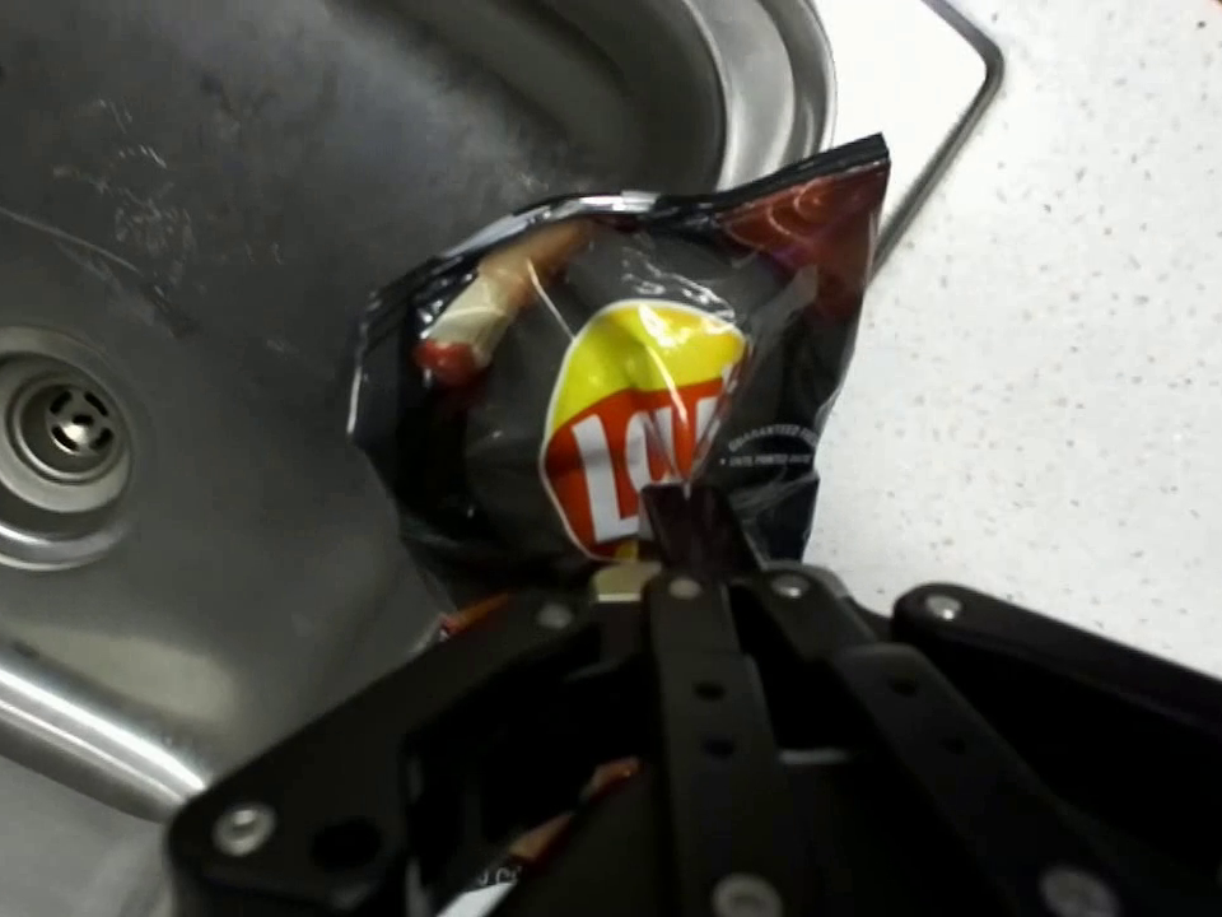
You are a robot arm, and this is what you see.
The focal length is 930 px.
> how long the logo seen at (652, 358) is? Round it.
5 cm or so.
